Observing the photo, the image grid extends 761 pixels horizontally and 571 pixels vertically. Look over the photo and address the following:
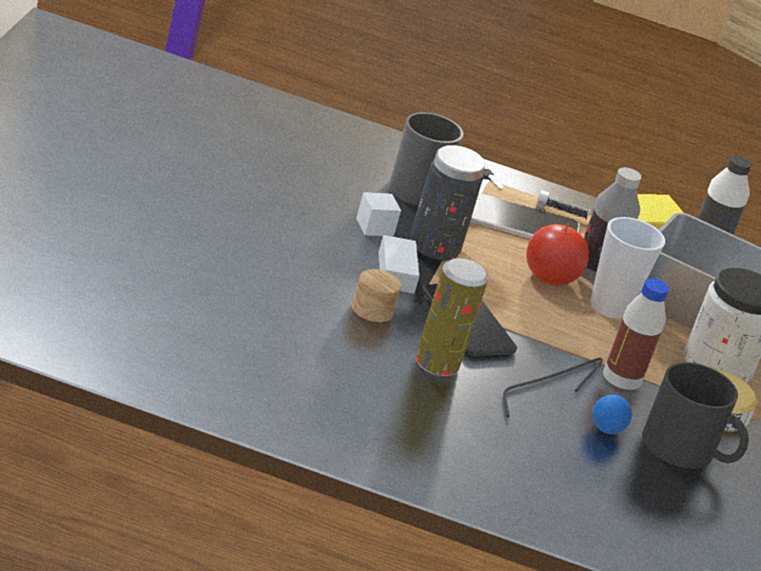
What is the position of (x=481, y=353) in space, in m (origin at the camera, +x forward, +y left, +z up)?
(2.393, -0.119, -0.080)

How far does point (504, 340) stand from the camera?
242.3 centimetres

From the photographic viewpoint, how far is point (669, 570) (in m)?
2.143

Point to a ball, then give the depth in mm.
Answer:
[612, 414], 2301 mm

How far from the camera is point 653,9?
5442mm

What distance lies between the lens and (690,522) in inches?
87.51

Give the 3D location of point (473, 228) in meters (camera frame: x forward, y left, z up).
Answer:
(2.645, -0.121, 0.074)

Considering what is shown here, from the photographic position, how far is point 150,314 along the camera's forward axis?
90.83 inches

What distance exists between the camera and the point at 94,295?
2312 millimetres

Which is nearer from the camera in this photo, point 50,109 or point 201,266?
point 201,266

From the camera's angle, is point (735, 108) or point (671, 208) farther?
point (735, 108)

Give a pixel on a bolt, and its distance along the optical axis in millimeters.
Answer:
(559,206), 2724 millimeters

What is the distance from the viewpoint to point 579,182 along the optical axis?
4.586 metres

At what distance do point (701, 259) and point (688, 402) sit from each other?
0.436 meters

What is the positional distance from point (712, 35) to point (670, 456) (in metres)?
3.297

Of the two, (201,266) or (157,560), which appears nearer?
(201,266)

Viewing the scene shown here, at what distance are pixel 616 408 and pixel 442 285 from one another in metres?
0.242

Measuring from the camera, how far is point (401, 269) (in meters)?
2.467

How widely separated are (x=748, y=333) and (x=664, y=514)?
12.08 inches
